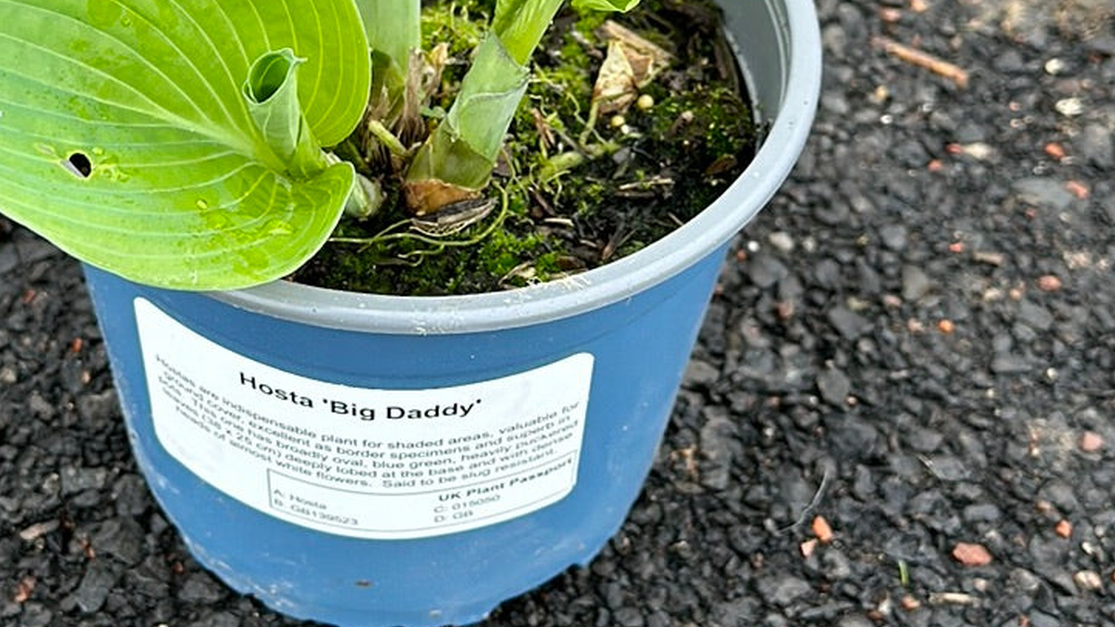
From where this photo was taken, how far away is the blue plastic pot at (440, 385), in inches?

28.3 in

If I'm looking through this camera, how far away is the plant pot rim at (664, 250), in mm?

707 mm

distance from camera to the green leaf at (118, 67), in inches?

27.4 in

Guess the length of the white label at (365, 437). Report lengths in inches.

4.5 in

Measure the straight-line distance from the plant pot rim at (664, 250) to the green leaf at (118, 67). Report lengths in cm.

14.4 cm

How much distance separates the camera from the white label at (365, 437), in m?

0.736 m

